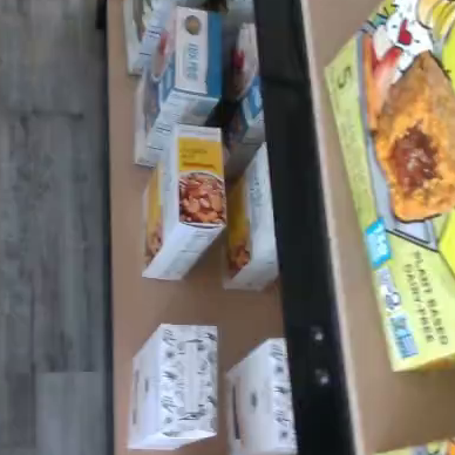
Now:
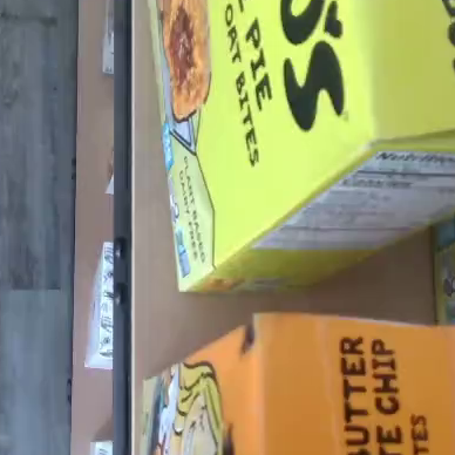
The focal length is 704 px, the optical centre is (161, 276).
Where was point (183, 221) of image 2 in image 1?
[409, 308]
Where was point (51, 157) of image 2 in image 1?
[82, 243]
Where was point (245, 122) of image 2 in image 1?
out of view
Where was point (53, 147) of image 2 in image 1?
[84, 233]
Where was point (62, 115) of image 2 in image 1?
[92, 204]
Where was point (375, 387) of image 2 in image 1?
out of view
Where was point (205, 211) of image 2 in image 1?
[453, 300]
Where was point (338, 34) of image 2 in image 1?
out of view
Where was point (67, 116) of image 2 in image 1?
[96, 205]
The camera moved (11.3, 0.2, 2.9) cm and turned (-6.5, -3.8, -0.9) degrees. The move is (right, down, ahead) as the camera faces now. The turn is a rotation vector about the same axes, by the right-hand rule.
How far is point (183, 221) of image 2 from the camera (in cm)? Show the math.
Same point in image 1: (409, 308)
Lens distortion: small
Corrected for the turn = (409, 308) rotated by (6.5, 3.8, 0.9) degrees = (463, 232)
Shift in x = 463 − 183 = 280 px
Pixels from centre = 463 − 161 = 302 px
Depth = (focal length × move right − pixels from centre × move ahead) / shift = (704 × 11.3 − 302 × 2.9) / 280 = (7955.2 − 875.8) / 280 = 7079.4 / 280 = 25.3 cm
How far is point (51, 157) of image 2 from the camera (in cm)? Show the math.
Same point in image 1: (82, 243)
Lens distortion: small
Corrected for the turn = (82, 243) rotated by (6.5, 3.8, 0.9) degrees = (130, 162)
Shift in x = 130 − 51 = 79 px
Pixels from centre = 130 − 161 = -31 px
Depth = (focal length × move right − pixels from centre × move ahead) / shift = (704 × 11.3 − (-31) × 2.9) / 79 = (7955.2 − (-89.9)) / 79 = 8045.1 / 79 = 101.8 cm
